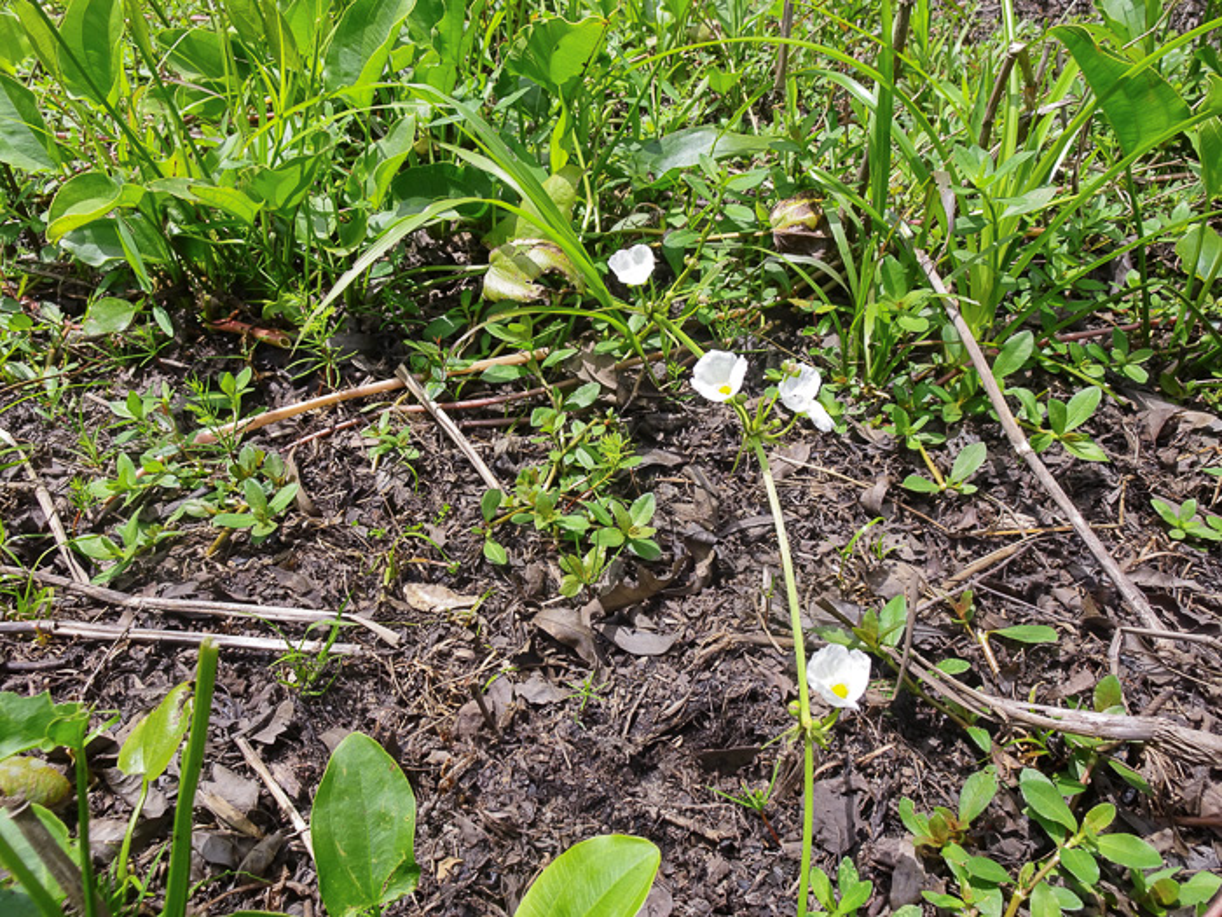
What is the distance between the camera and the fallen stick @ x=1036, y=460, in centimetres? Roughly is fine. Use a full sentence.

From where the picture was taken, the fallen stick @ x=1036, y=460 is about 50 cm away.

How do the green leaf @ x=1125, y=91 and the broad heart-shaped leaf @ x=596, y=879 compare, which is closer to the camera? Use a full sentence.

Comparing how far the green leaf @ x=1125, y=91 and the broad heart-shaped leaf @ x=596, y=879 are from the camera, the nearer is the broad heart-shaped leaf.

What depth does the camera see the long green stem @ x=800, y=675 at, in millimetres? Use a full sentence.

Measured from the camera, the long green stem @ x=800, y=675 is 424 mm away.

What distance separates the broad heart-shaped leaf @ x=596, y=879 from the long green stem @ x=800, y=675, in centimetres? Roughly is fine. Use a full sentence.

The distance from the broad heart-shaped leaf @ x=596, y=879 to the long green stem @ x=800, y=675 is 11 cm.

